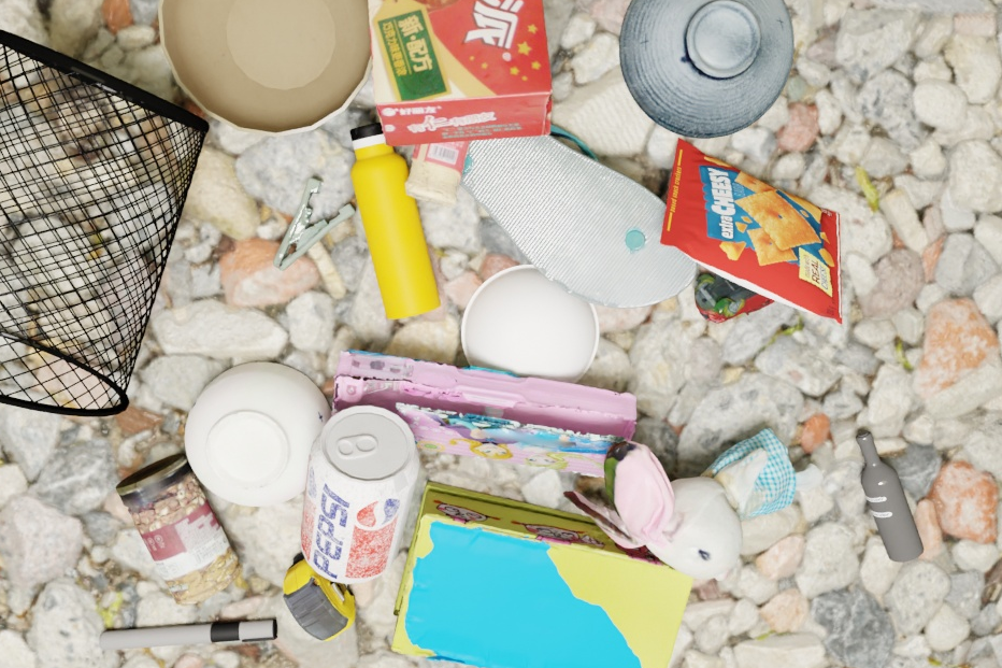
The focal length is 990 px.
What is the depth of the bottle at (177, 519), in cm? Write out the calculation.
Edge pixels: (147, 465), (214, 594)
Real size: about 11.4 cm
Apparent size = sqrt((214 - 147)^2 + (594 - 465)^2) = 145 px
Distance from the camera = focal length * real size / apparent size = 990 * 11.4 / 145 = 77.8 cm
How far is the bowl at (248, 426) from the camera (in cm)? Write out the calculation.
Edge pixels: (187, 418), (328, 418)
Real size: about 10.8 cm
Apparent size = 328 - 187 = 141 px
Distance from the camera = focal length * real size / apparent size = 990 * 10.8 / 141 = 75.8 cm
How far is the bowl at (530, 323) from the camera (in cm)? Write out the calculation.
Edge pixels: (460, 326), (599, 327)
Real size: about 10.9 cm
Apparent size = sqrt((599 - 460)^2 + (327 - 326)^2) = 139 px
Distance from the camera = focal length * real size / apparent size = 990 * 10.9 / 139 = 77.6 cm
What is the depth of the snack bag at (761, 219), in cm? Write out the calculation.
Edge pixels: (666, 192), (840, 275)
Real size: about 14.3 cm
Apparent size = sqrt((840 - 666)^2 + (275 - 192)^2) = 193 px
Distance from the camera = focal length * real size / apparent size = 990 * 14.3 / 193 = 73.4 cm
